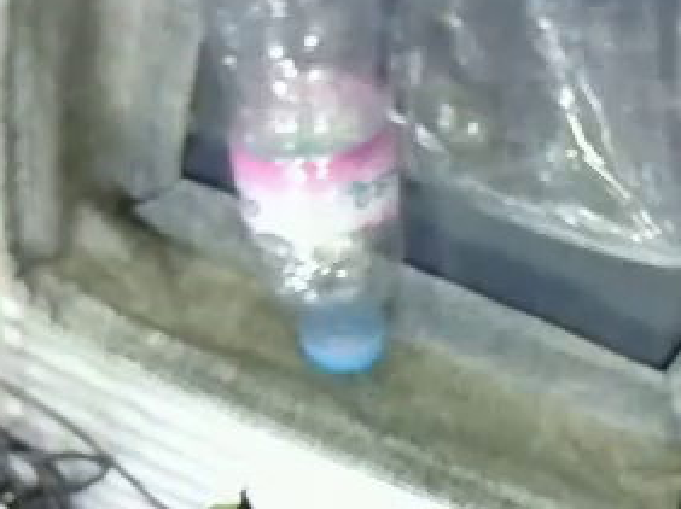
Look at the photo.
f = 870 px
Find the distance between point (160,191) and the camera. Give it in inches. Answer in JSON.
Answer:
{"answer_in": 13.7}
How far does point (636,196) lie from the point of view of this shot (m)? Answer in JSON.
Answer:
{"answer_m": 0.289}
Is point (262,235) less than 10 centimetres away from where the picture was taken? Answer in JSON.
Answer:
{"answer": false}
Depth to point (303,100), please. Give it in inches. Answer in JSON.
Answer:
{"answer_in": 9.8}
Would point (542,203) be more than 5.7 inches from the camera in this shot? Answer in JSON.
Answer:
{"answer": true}
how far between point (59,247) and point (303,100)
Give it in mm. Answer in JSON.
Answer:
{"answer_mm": 128}
